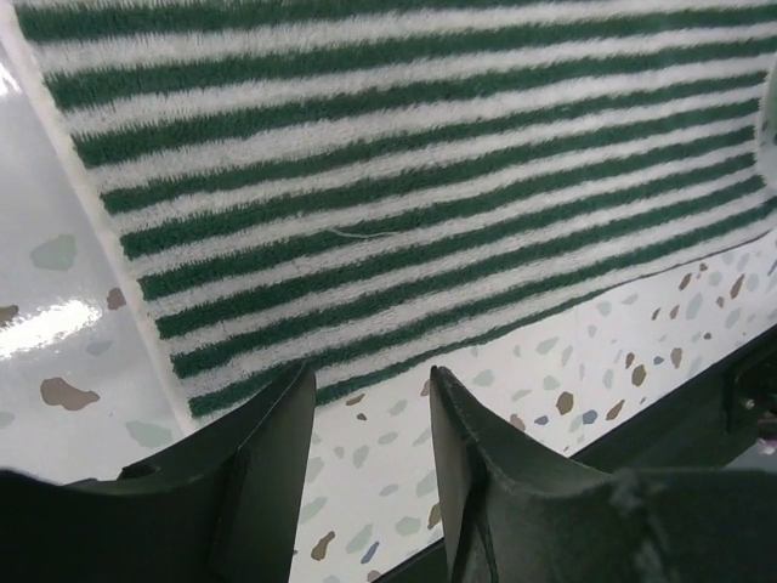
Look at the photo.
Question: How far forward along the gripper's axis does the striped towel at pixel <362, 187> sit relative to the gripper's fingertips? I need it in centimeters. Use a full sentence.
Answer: Counting only the direction the gripper points, the striped towel at pixel <362, 187> is ahead of the jaw tips by 9.2 centimeters.

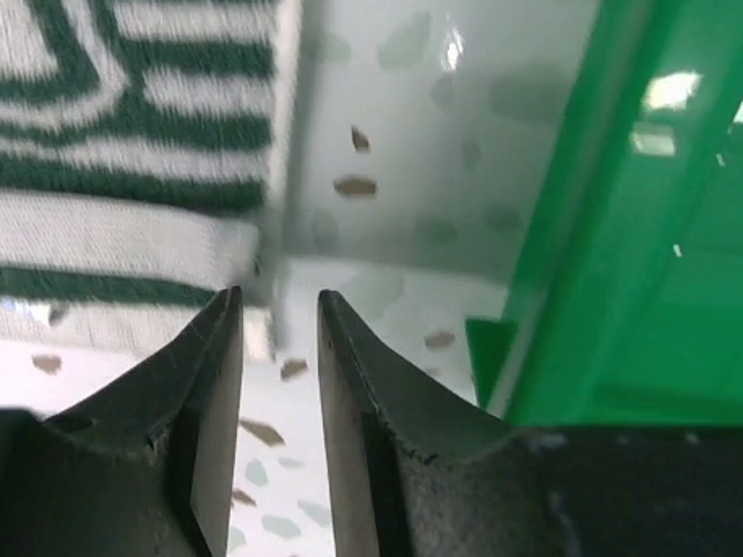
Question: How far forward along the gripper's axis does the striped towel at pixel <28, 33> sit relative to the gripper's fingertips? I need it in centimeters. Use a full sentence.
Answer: Counting only the direction the gripper points, the striped towel at pixel <28, 33> is ahead of the jaw tips by 3.8 centimeters.

